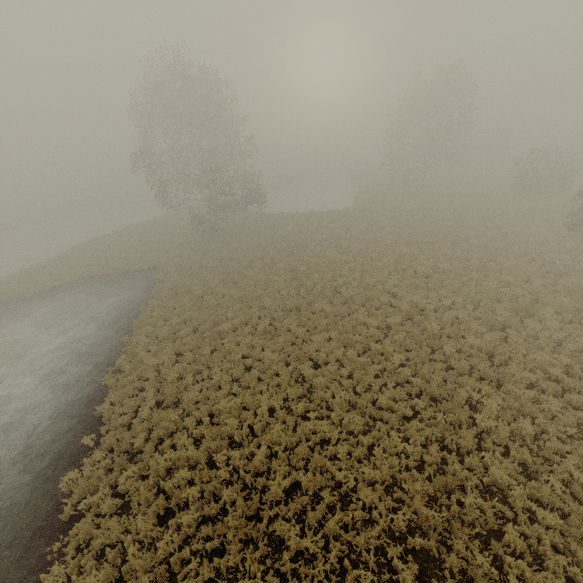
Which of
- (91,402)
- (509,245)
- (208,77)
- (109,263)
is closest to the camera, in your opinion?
(91,402)

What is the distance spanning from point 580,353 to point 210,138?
34.0 meters

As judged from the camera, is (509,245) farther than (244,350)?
Yes

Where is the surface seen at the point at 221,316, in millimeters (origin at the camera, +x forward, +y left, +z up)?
(18453, 4411, -1586)

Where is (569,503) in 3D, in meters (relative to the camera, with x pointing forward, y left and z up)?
(7.69, -7.34, -5.59)

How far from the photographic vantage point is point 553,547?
7230 millimetres

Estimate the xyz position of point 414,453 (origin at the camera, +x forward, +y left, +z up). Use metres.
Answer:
(9.52, -4.00, -5.28)

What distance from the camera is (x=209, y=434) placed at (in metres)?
11.0

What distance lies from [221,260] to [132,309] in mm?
8712

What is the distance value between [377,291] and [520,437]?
9929mm

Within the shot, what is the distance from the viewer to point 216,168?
32.6 meters

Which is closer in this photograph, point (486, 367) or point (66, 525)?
point (66, 525)

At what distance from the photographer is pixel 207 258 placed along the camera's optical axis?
28.1 metres

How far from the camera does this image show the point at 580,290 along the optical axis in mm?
16297

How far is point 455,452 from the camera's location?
917cm

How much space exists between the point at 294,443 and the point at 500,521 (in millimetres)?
5949

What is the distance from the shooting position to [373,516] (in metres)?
8.20

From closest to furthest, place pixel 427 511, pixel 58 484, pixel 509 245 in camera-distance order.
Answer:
pixel 427 511
pixel 58 484
pixel 509 245

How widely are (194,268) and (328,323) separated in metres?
15.3

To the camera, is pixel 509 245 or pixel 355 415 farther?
pixel 509 245

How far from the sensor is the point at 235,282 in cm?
2356

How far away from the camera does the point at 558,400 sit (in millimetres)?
10406
